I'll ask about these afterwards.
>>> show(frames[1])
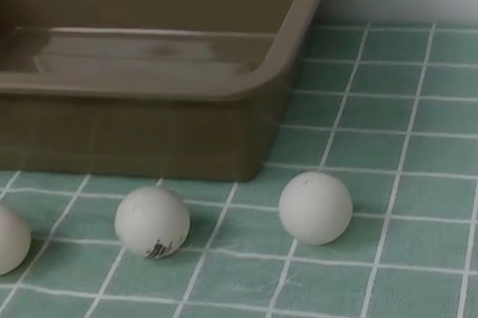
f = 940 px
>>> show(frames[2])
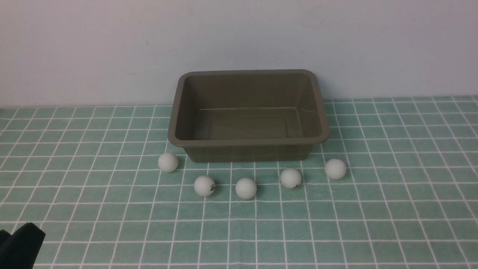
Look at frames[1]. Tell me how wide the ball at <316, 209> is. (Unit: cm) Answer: 4.0 cm
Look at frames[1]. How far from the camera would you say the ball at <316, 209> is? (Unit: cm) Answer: 50.0 cm
